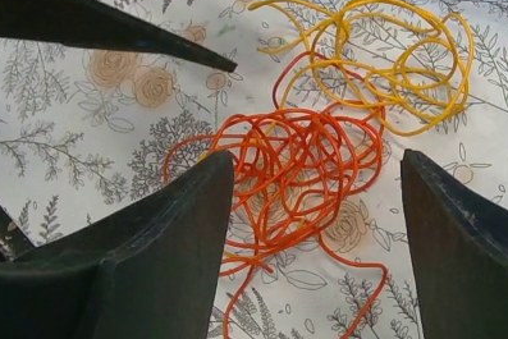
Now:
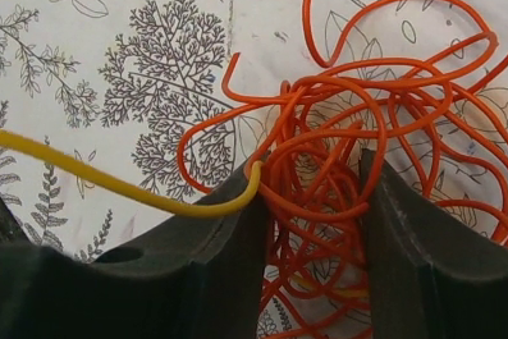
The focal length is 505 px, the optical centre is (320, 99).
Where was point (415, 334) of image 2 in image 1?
on the gripper
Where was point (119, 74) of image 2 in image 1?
[142, 165]
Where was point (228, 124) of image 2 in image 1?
hidden
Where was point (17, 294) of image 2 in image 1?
on the gripper
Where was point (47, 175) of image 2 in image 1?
hidden
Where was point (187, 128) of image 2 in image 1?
hidden
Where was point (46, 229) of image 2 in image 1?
hidden
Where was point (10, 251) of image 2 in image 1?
on the gripper
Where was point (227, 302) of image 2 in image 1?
on the gripper
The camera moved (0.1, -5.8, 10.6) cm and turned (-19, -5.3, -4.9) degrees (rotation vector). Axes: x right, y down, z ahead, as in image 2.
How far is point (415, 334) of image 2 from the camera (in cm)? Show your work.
In image 1: it moves with the camera, so can't triangulate
Estimated depth ≈ 6.2 cm
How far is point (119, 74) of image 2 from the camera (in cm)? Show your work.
In image 1: (142, 165)
Lens distortion: small
Corrected for the turn = (142, 165) rotated by (19, 5.3, 4.9) degrees = (193, -17)
Parallax in y = -17 − 74 = -91 px
Pixels from centre = -17 − 99 = -116 px
Depth = (focal length × move down − pixels from centre × move ahead) ÷ parallax = (505 × (-5.8) − (-116) × 10.6) ÷ (-91) = (-2929 − (-1229.6)) ÷ (-91) = -1699.4 ÷ (-91) = 18.7 cm
